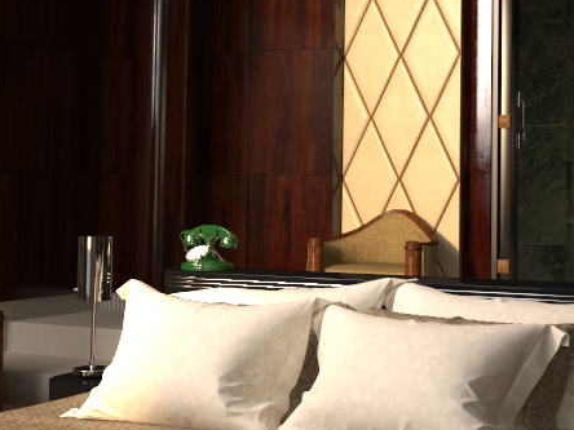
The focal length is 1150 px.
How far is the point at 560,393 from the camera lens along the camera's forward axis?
7.73ft

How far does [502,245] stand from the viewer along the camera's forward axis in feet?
17.5

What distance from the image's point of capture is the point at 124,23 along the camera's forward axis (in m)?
5.99

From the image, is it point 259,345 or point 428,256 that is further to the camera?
point 428,256

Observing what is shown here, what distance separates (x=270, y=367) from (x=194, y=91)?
10.7 feet

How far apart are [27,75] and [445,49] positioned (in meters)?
1.99

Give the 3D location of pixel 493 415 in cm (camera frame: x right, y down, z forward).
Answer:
(39, 38, 218)

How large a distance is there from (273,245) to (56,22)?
155cm

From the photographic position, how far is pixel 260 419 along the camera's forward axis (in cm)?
237

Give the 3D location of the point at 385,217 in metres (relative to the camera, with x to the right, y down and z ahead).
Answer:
(0.46, 0.01, 5.30)

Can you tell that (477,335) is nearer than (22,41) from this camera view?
Yes

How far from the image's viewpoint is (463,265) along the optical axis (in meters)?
5.30

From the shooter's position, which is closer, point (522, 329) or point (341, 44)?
point (522, 329)

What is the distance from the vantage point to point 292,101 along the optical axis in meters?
5.53

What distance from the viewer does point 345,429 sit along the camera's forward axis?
2.23 m

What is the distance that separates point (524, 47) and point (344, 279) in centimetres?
404

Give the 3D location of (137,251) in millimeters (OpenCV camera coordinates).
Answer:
(-701, 167, 5500)

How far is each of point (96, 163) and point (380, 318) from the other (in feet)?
12.8

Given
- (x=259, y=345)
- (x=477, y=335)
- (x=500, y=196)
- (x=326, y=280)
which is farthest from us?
(x=500, y=196)

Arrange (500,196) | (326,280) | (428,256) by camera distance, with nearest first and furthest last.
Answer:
(326,280), (428,256), (500,196)

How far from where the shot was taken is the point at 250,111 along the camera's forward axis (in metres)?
5.64

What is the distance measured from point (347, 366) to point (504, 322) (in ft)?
1.56

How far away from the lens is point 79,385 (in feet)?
10.4
